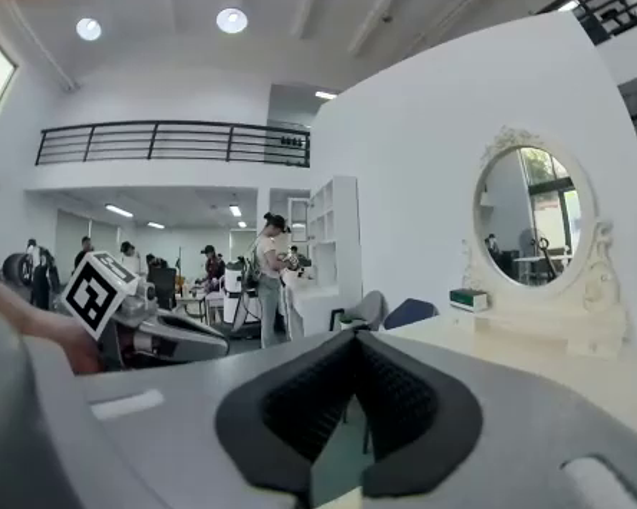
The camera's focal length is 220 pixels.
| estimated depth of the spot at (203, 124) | 3.40 m. |
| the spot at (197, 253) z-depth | 5.69 m. |
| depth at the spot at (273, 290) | 2.20 m. |
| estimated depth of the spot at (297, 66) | 3.77 m. |
